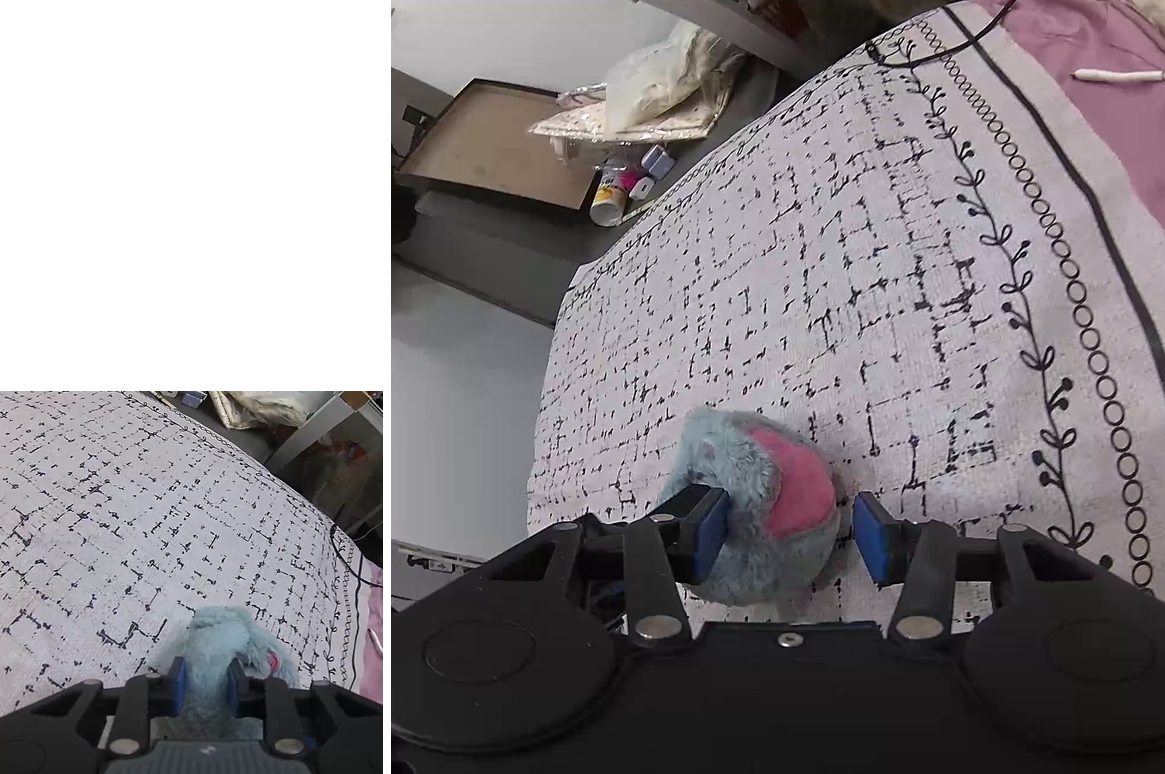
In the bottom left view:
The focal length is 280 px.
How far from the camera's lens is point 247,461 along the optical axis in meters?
0.410

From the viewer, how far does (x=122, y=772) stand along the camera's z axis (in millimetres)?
49

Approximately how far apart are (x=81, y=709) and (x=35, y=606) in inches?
5.53

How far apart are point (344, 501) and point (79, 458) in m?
0.709

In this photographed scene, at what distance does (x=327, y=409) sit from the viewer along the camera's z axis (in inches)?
14.93

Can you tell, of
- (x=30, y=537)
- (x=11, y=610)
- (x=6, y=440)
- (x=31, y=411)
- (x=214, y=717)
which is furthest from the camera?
(x=31, y=411)

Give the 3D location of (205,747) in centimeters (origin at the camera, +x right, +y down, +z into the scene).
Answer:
(0.3, 3.9, 5.8)

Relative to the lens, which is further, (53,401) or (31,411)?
(53,401)

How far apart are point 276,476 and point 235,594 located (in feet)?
1.720

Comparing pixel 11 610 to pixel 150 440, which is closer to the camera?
pixel 11 610

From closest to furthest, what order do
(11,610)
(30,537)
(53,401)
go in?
(11,610) → (30,537) → (53,401)

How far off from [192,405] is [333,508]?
0.490 meters

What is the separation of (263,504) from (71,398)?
0.337m

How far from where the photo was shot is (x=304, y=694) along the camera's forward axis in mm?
92

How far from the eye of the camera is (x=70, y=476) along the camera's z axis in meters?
0.262

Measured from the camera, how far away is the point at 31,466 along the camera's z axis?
0.246m

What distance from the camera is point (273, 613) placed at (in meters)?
0.275

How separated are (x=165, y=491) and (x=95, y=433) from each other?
130mm

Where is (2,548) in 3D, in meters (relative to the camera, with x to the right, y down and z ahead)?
(-0.159, -0.031, 0.195)

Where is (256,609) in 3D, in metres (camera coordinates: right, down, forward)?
(0.063, 0.026, 0.270)

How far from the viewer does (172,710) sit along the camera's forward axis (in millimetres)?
96

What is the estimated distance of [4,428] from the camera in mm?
253

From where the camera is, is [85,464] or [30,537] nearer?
[30,537]
